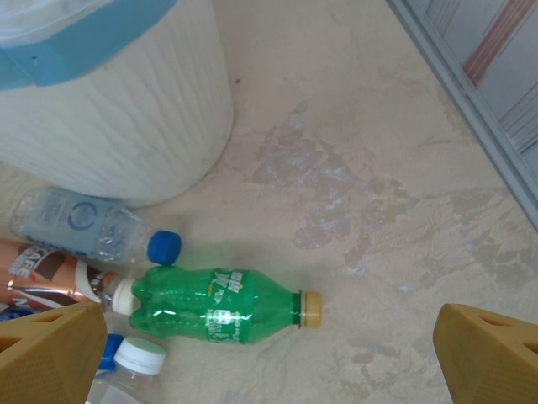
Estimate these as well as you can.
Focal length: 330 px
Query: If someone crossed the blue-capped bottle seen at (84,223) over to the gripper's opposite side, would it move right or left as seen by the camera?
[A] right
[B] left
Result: A
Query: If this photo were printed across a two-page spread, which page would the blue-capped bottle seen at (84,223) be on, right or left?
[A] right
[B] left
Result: B
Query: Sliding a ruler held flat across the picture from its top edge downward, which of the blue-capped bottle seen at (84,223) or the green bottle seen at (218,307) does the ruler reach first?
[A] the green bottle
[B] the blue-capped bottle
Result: B
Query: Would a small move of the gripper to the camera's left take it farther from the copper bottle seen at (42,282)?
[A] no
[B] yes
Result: A
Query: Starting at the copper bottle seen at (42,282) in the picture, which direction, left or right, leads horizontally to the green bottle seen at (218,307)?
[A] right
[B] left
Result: A
